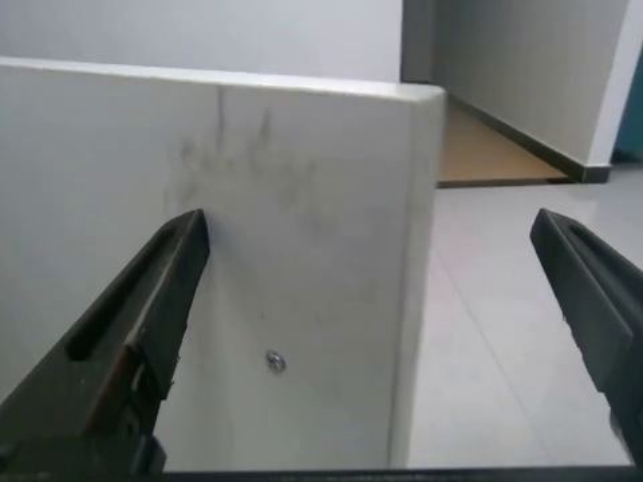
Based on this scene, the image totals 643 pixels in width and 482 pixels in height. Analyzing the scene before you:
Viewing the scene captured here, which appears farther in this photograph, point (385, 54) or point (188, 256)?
point (385, 54)

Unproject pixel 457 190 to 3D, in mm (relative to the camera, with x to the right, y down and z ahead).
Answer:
(477, -176, 1510)

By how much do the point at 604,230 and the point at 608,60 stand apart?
0.655 metres

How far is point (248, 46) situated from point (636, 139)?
1.427 metres

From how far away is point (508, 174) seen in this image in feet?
5.216

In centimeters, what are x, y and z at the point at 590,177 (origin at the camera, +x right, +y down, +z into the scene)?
(96.3, -22.9, 151.4)

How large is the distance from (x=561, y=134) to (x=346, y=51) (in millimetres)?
942

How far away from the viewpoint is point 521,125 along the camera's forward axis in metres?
1.897

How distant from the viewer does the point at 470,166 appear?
1653 millimetres

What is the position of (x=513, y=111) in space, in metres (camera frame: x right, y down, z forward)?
(0.878, -0.591, 1.952)

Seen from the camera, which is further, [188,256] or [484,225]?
[484,225]

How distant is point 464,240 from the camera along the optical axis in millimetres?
1196

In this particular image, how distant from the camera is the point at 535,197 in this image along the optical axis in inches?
56.63

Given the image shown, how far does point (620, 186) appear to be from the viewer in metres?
1.476

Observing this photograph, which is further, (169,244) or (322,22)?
(322,22)

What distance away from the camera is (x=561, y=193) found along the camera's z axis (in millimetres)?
1453

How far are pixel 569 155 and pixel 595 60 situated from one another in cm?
33.5

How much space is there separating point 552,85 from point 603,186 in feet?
1.605

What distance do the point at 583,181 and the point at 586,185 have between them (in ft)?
0.104

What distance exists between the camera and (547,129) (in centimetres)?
173.2

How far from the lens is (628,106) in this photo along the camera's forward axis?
1.498 meters
